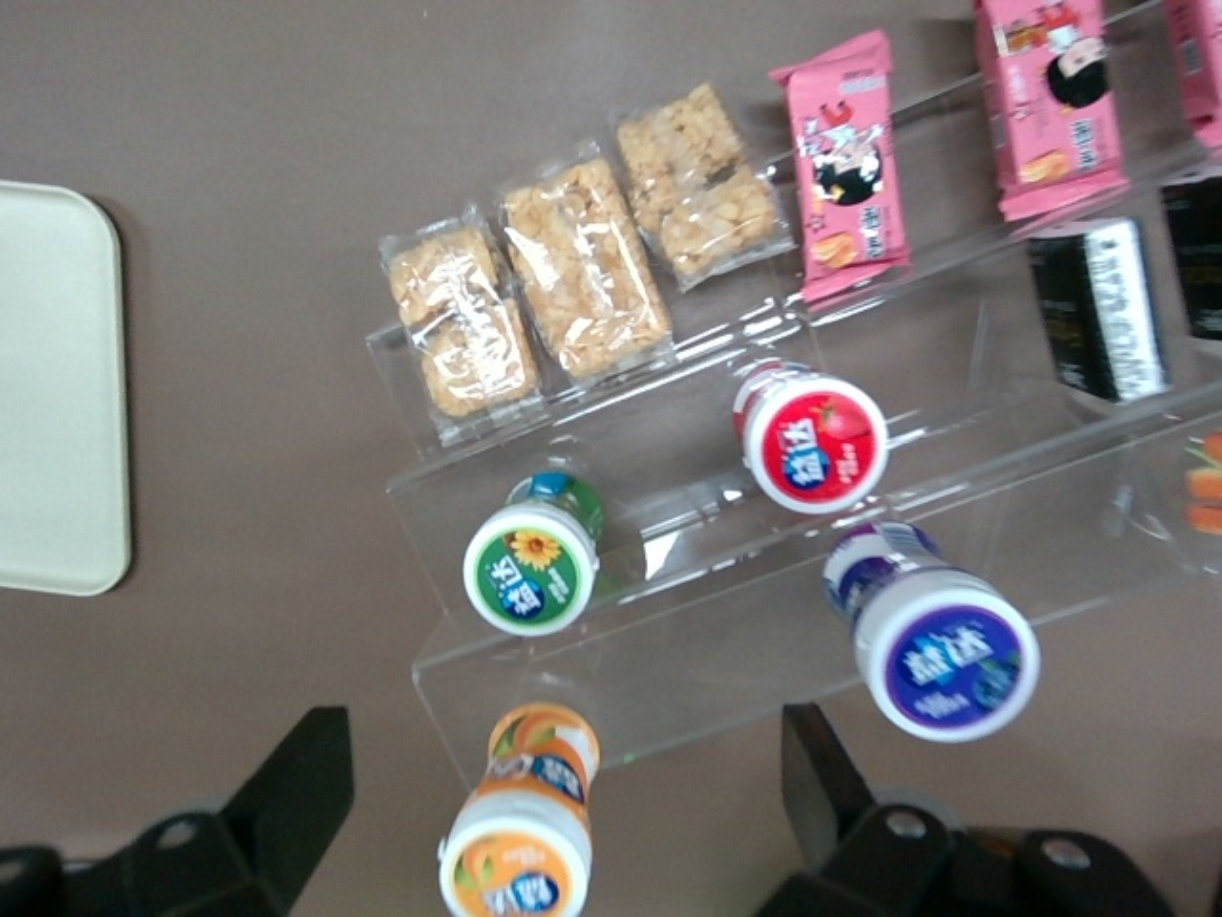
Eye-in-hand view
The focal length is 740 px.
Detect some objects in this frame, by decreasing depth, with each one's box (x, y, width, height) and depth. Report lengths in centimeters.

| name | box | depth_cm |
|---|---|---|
| white tray | [0, 181, 130, 415] | 49.0 |
| wrapped beige snack bar | [382, 214, 156, 212] | 40.6 |
| wrapped beige snack bar | [504, 153, 166, 227] | 40.4 |
| wrapped beige snack bar | [617, 84, 177, 206] | 39.1 |
| pink snack package | [769, 31, 142, 273] | 35.9 |
| pink snack package | [976, 0, 151, 220] | 35.7 |
| red and white bottle | [733, 359, 155, 155] | 29.0 |
| orange and white bottle | [439, 703, 161, 214] | 26.4 |

